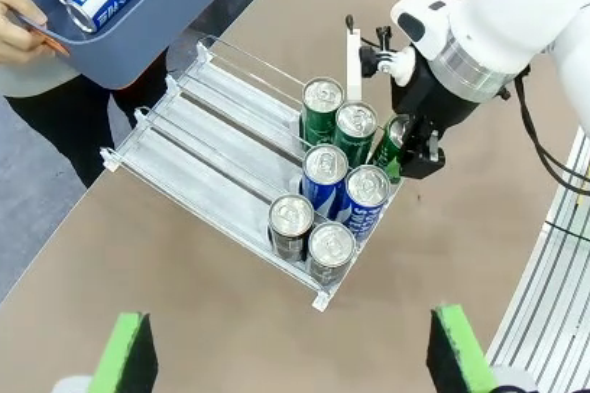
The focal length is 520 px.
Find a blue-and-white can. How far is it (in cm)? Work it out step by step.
Location: (366, 195)
Edge pixels: (345, 193), (380, 211)
Apparent size = √((380 - 345)² + (211 - 193)²) = 39 px
True size ≈ 4.4 cm
Distance from the camera = focal length × true size / apparent size = 520 × 4.4 / 39 = 58.7 cm
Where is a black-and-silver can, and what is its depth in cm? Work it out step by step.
Location: (292, 211)
Edge pixels: (269, 227), (311, 227)
Apparent size = 311 - 269 = 42 px
True size ≈ 4.7 cm
Distance from the camera = focal length × true size / apparent size = 520 × 4.7 / 42 = 58.2 cm
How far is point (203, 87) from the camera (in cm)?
79.4
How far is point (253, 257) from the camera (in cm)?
68.7
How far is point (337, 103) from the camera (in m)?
0.63
